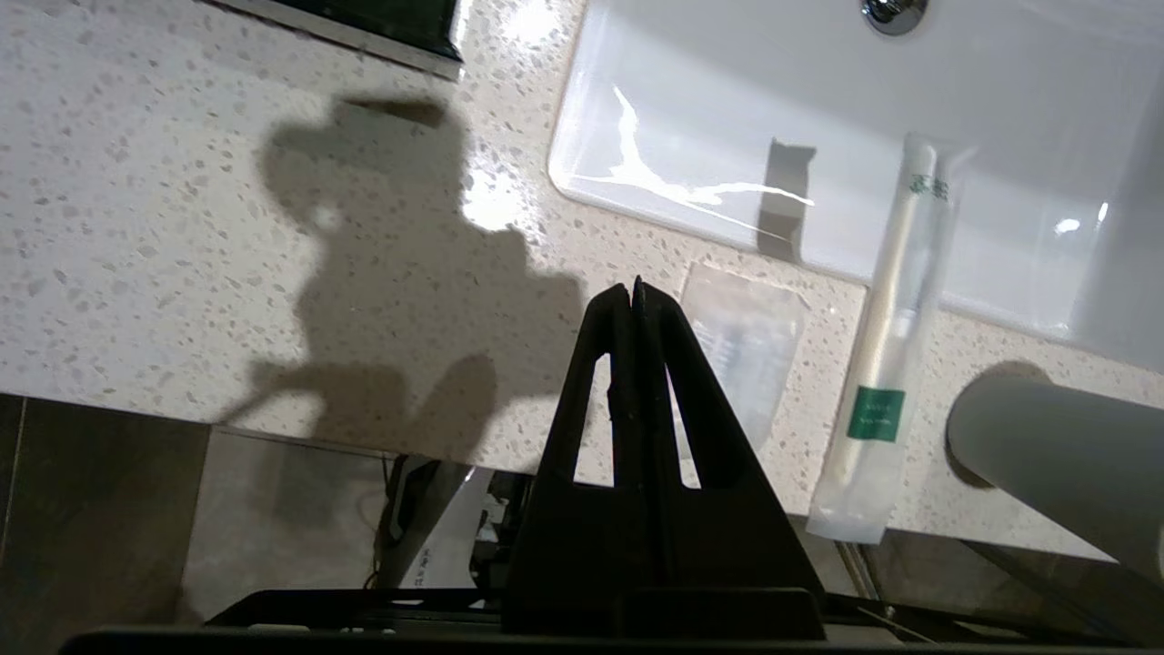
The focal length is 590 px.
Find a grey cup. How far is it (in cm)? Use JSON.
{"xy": [1064, 455], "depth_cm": 26.9}
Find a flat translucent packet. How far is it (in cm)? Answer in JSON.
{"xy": [746, 351], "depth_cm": 29.2}
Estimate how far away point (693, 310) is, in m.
0.284
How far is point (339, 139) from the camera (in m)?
0.236
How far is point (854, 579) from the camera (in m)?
1.497
